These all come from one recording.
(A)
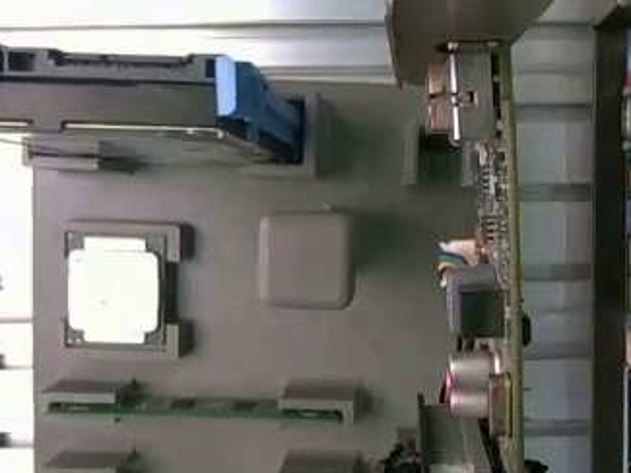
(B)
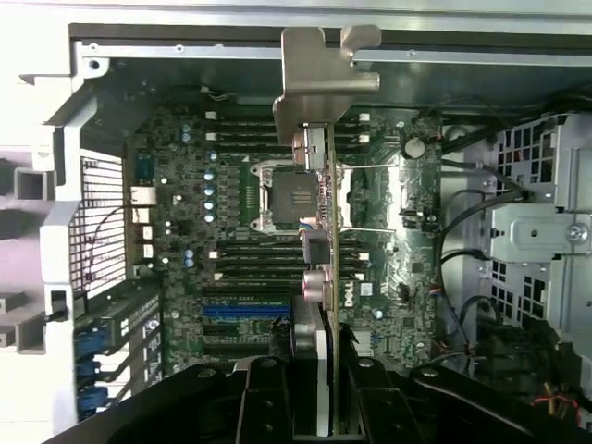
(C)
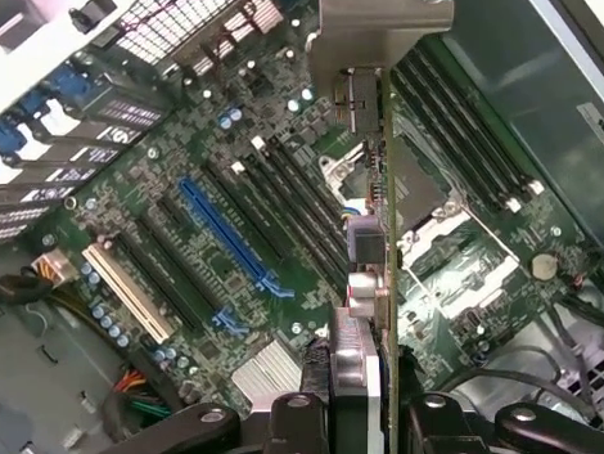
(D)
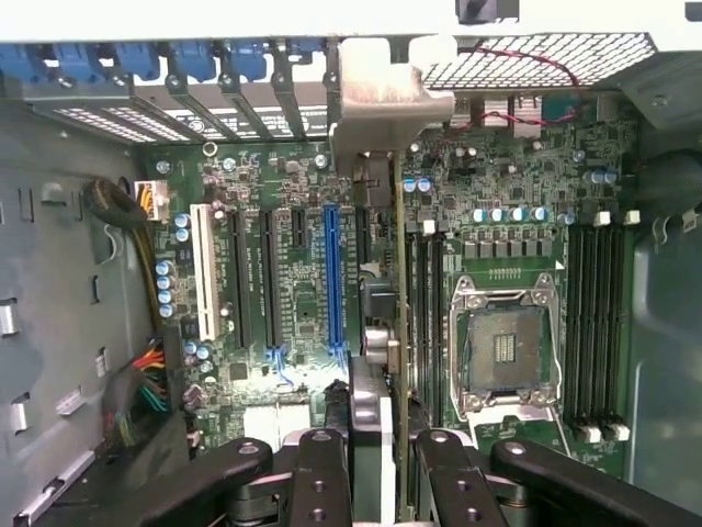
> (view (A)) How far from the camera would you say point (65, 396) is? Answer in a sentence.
The distance between the lens and point (65, 396) is 36.8 cm.
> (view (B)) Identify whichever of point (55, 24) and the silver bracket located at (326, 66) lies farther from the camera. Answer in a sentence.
In terms of distance to the camera, between point (55, 24) and the silver bracket located at (326, 66) the larger belongs to point (55, 24).
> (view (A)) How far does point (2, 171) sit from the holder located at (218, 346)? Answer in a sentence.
In the real scene, the holder located at (218, 346) and point (2, 171) are separated by 13.7 cm, point to point.
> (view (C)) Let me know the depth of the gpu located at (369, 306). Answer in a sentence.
The camera is separated from the gpu located at (369, 306) by 13.9 cm.
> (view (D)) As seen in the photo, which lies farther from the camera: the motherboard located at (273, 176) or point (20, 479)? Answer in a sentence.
Of the motherboard located at (273, 176) and point (20, 479), the one sitting further away is the motherboard located at (273, 176).
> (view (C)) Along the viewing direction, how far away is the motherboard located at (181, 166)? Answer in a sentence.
From the look of it, the motherboard located at (181, 166) is 37.0 cm from the camera.
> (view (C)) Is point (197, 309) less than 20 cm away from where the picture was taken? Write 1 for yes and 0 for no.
0
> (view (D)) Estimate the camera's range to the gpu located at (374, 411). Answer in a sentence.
The gpu located at (374, 411) appears at a camera distance of 11.9 cm.
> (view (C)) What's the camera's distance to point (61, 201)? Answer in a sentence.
The photo places point (61, 201) at a depth of 37.3 cm.
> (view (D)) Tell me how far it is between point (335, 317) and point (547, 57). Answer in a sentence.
The estimated distance from point (547, 57) to point (335, 317) is 18.2 cm.
